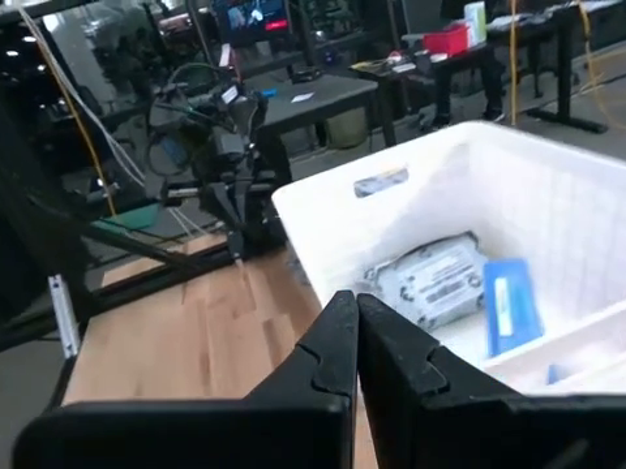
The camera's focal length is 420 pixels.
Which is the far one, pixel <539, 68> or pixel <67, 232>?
Pixel <539, 68>.
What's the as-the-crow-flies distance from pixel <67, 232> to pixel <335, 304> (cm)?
~82.6 centimetres.
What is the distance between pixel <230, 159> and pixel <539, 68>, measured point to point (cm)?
~374.2 centimetres.
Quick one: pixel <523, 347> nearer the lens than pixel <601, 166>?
Yes.
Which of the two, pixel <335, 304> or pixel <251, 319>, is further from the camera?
Pixel <251, 319>.
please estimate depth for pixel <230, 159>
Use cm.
~64.5 centimetres.
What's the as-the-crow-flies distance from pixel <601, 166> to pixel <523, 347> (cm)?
~25.1 centimetres.
